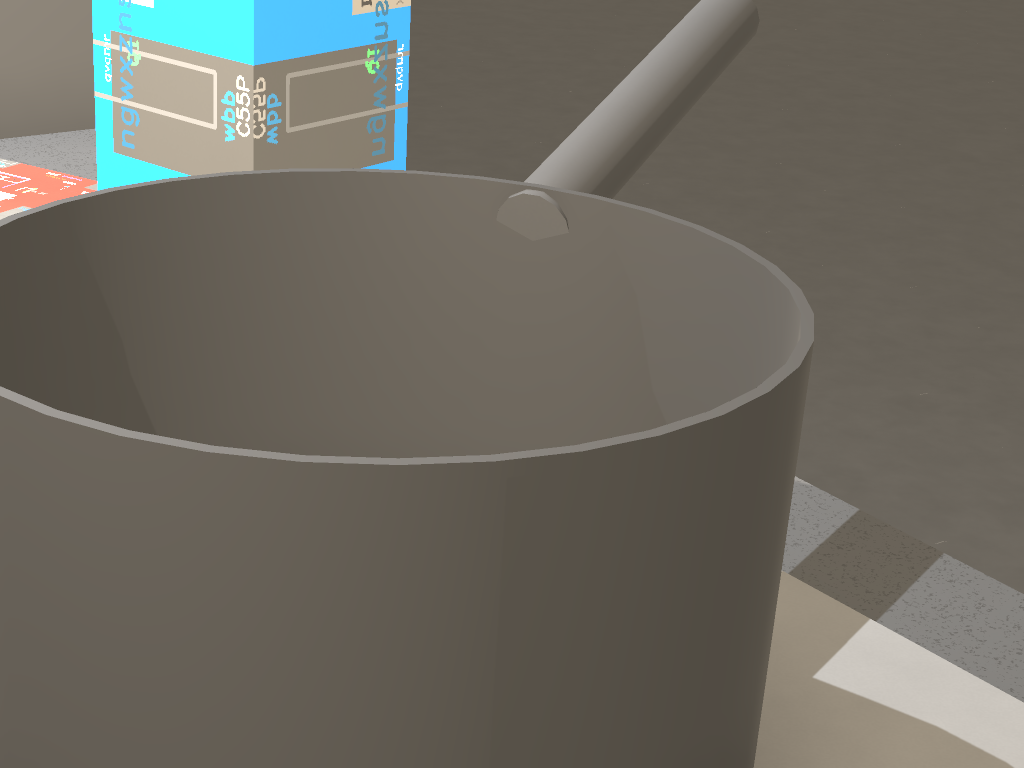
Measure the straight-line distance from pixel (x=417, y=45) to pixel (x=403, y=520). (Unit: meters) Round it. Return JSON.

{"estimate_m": 4.3}

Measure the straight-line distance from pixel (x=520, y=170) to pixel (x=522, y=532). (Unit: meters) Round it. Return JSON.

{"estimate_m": 3.2}

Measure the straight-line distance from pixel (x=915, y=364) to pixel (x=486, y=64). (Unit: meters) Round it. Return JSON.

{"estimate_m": 2.0}

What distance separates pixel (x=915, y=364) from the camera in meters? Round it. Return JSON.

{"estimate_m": 2.7}

